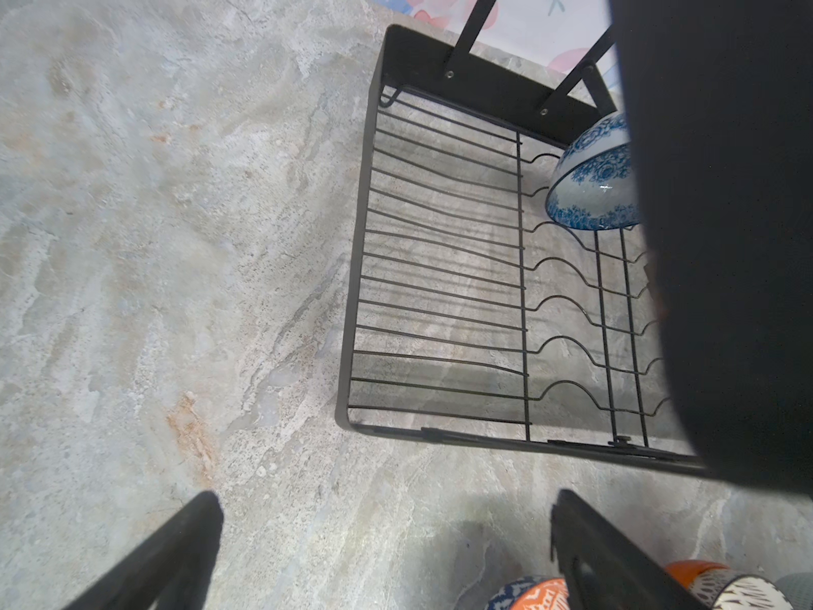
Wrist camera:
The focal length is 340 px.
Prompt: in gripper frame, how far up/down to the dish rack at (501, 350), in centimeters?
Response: down: 7.7

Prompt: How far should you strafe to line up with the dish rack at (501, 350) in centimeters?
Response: right: 10.5

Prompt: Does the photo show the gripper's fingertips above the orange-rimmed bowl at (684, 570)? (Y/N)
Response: Y

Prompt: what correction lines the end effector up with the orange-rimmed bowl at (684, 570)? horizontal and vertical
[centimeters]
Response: right: 22.7, then down: 19.0

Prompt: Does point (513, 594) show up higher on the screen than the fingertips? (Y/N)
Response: N

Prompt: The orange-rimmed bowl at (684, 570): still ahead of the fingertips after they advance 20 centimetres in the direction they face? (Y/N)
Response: N

